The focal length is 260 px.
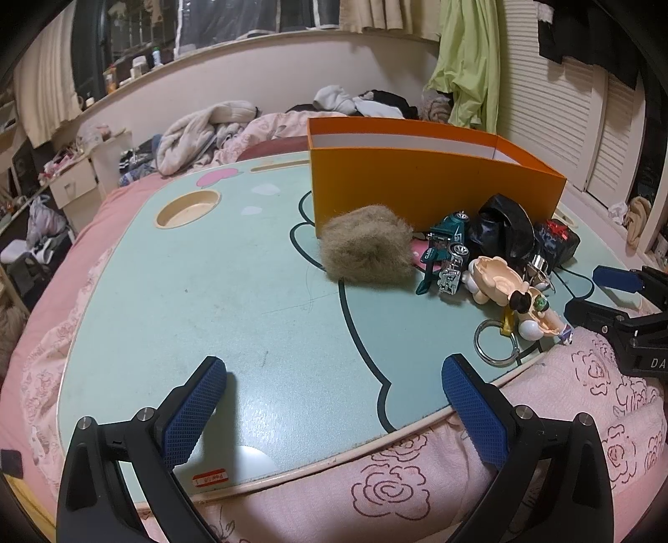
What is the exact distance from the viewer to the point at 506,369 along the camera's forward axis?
0.105 meters

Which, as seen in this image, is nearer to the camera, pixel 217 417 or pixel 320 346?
pixel 217 417

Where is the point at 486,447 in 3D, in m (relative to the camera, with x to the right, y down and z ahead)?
(0.050, 0.054, 0.060)

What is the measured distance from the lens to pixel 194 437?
7.1cm

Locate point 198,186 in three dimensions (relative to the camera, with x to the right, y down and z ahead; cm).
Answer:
(-16.9, -12.0, 27.3)

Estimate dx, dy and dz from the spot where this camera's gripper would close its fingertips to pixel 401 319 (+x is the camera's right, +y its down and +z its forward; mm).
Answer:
(37, -15, 3)

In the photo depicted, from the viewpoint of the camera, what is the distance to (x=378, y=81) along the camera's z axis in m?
1.050

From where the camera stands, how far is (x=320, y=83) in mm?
1023

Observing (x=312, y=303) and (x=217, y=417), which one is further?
(x=312, y=303)

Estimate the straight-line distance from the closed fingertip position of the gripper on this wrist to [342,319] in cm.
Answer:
1.7

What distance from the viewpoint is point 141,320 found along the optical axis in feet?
0.445

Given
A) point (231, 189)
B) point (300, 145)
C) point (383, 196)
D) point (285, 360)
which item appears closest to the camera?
point (285, 360)

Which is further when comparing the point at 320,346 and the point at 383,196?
the point at 383,196

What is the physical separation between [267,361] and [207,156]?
1.164 meters

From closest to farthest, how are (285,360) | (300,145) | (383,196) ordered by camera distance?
(285,360) < (383,196) < (300,145)

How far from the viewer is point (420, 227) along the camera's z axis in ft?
0.603

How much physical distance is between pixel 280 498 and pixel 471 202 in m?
0.215

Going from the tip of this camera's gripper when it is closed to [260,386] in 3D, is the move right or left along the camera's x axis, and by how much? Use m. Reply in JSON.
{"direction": "left", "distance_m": 0.034}

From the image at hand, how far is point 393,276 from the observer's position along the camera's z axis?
14.3cm

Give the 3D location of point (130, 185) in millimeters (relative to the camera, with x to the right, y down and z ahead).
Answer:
(-976, -469, 884)

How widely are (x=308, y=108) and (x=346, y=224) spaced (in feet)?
3.481

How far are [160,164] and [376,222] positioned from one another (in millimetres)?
1194

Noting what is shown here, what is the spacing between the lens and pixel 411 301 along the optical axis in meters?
0.142

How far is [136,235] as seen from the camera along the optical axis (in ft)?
0.677

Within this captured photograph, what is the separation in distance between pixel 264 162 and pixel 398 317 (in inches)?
11.12

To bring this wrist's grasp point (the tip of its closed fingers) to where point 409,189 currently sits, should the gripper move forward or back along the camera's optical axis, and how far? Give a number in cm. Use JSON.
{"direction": "forward", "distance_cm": 3.2}

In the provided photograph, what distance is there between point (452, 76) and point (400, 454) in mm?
1211
